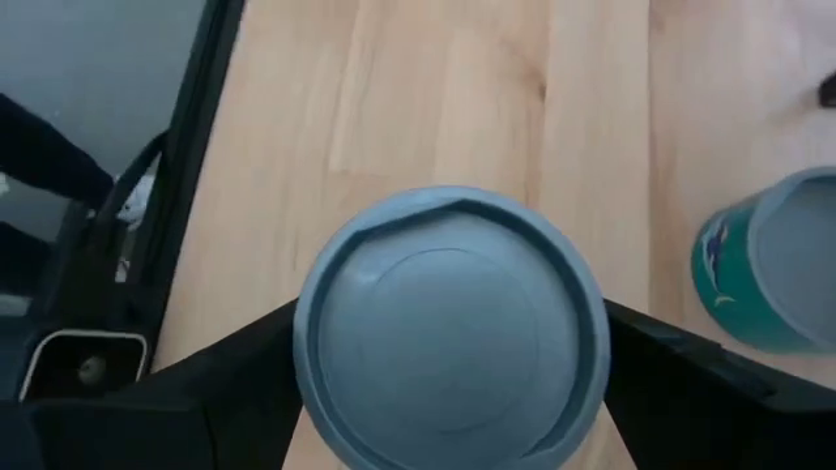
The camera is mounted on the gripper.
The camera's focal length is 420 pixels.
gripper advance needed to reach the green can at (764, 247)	0.04 m
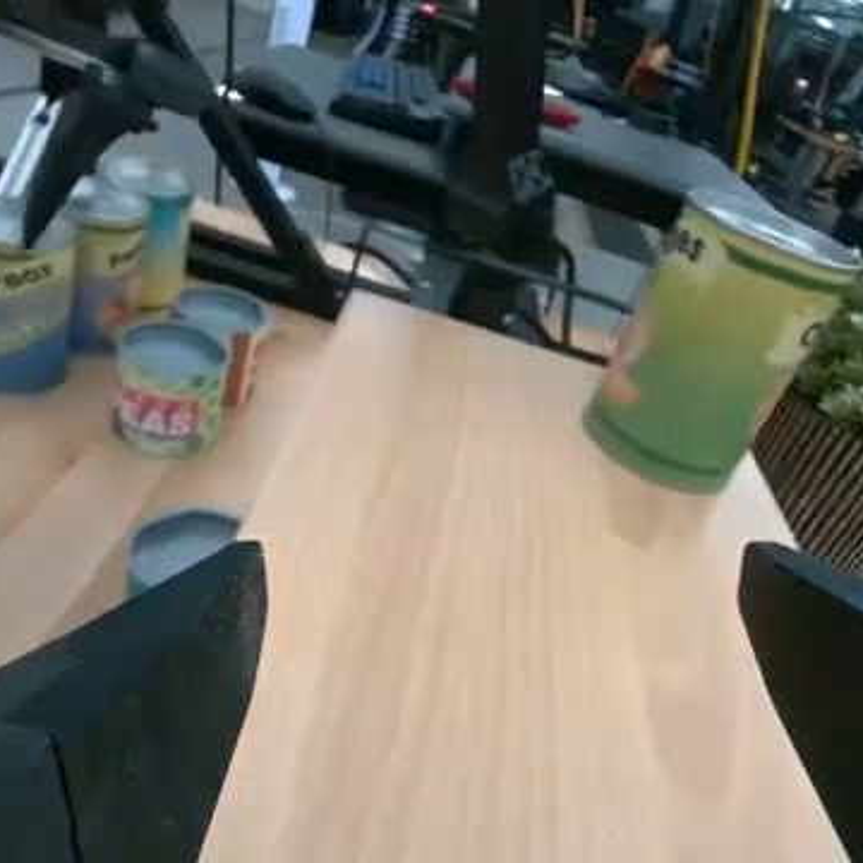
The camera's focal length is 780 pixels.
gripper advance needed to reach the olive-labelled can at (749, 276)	0.18 m
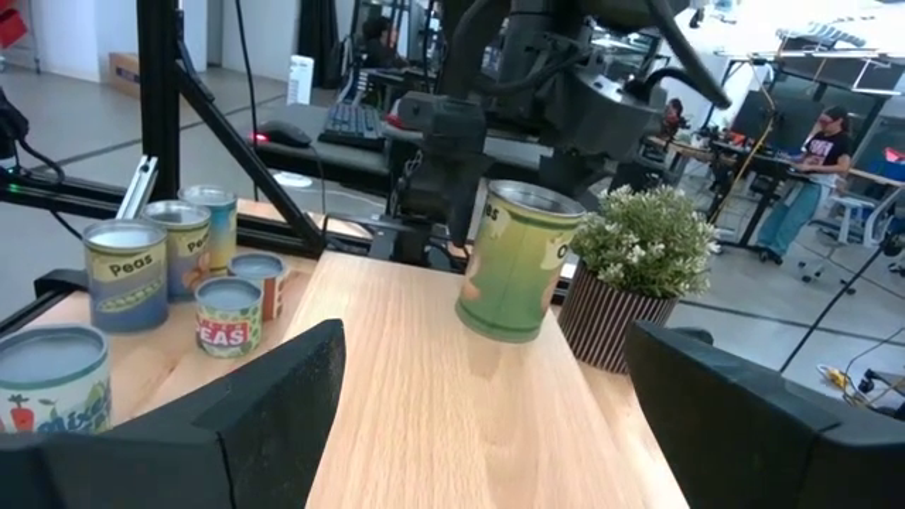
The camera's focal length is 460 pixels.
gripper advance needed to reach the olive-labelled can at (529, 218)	0.19 m
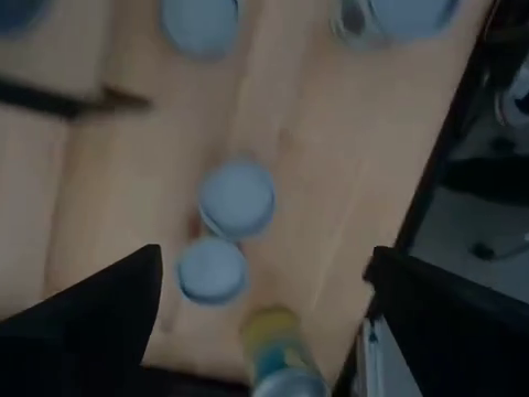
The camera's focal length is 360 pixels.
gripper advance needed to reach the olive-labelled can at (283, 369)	0.13 m
